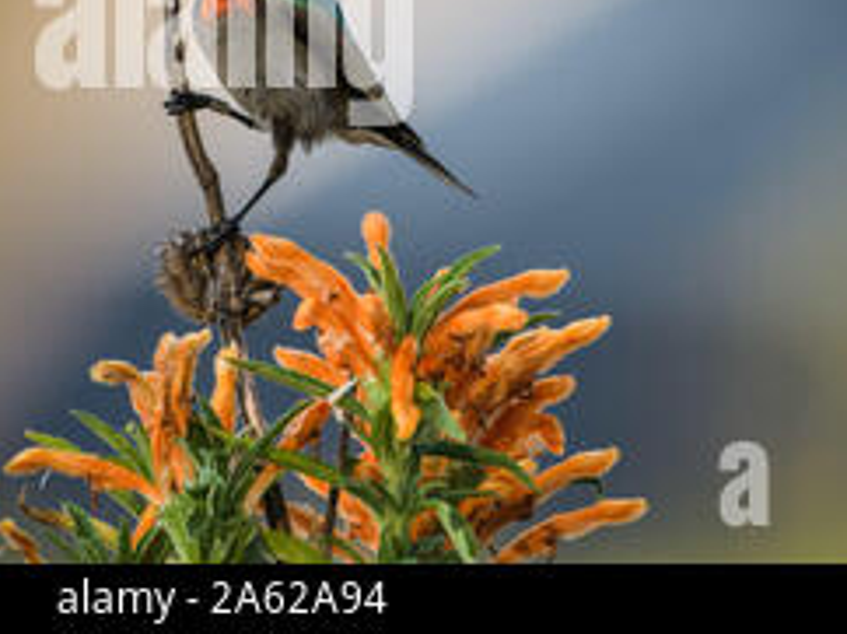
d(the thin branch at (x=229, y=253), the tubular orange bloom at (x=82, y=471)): 7cm
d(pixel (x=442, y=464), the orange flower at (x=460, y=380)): 2cm
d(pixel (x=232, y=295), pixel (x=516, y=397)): 8cm
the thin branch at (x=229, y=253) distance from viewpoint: 58cm
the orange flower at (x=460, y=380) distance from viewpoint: 55cm
